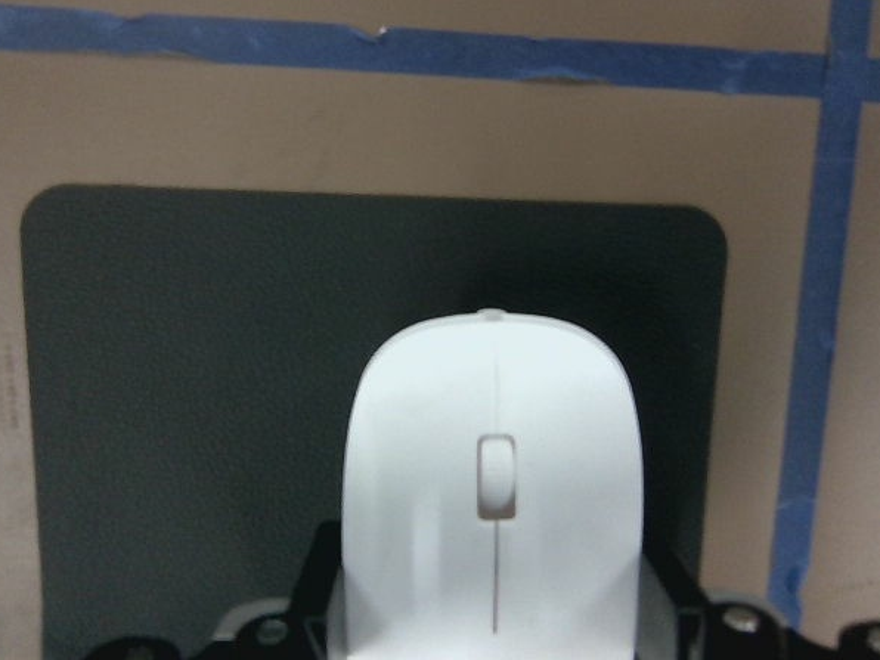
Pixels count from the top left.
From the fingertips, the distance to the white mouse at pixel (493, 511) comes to 32mm.
